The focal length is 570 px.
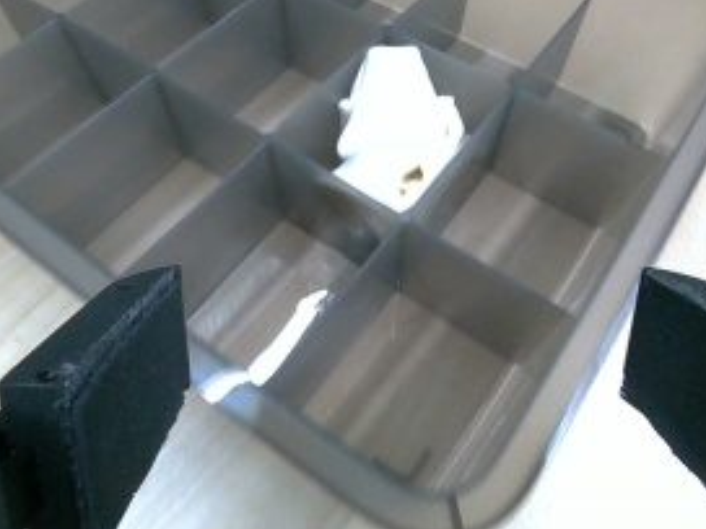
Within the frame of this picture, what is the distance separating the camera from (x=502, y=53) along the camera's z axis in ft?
0.953

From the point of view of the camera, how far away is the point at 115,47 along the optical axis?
0.747ft

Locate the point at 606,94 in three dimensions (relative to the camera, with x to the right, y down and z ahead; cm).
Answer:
(12.2, -8.2, 26.9)

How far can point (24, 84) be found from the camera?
0.800 ft

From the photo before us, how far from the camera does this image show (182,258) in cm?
20.0

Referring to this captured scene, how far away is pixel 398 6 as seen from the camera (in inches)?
12.20

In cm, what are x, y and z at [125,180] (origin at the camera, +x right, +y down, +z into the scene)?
(-9.6, -3.6, 23.7)

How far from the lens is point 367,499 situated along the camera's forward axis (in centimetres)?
11.7

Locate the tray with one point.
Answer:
[642, 260]

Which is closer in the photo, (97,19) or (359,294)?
(359,294)

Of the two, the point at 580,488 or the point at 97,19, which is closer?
the point at 580,488

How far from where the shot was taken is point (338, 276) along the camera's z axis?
0.231 m

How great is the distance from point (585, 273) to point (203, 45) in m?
0.184

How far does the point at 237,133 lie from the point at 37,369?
0.526 feet

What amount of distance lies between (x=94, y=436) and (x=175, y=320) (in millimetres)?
28

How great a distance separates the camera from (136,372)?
79 millimetres

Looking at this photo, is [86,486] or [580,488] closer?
[86,486]

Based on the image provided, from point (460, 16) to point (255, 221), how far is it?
0.515 ft
